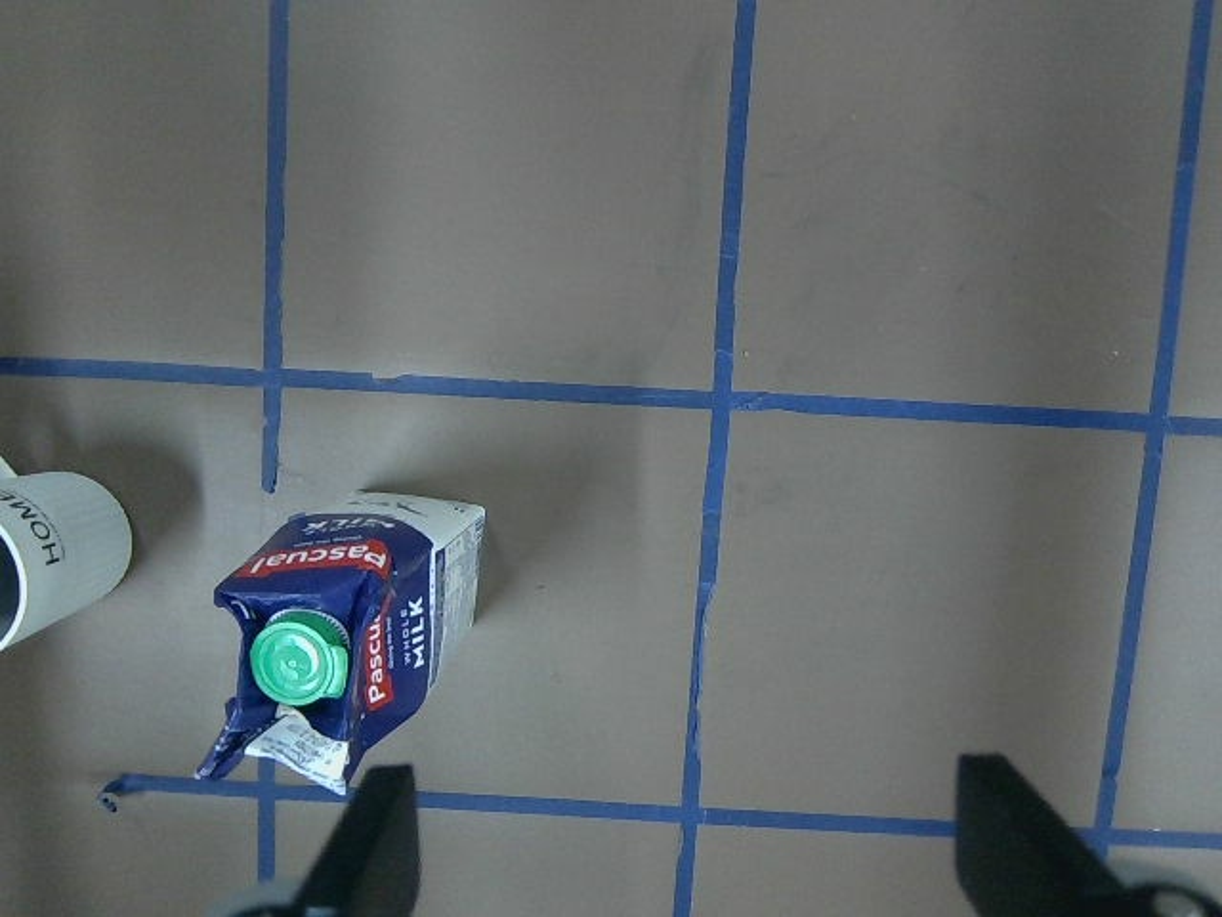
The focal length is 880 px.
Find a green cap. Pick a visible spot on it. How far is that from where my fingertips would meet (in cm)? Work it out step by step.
Where the fingertips would meet: at (682, 784), depth ≈ 16.0 cm
Green cap: at (298, 654), depth ≈ 30.2 cm
Ahead = object depth - fingertip depth = 30.2 - 16.0 = 14.2 cm
Right of the fingertips ≈ -12.1 cm
Down from the fingertips ≈ 0.9 cm
Straight-line distance = √(ahead² + right² + down²) = √(14.2² + (-12.1)² + 0.9²) = 18.7 cm
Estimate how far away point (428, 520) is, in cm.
41.1
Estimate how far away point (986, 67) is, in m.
0.457
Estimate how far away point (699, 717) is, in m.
0.502
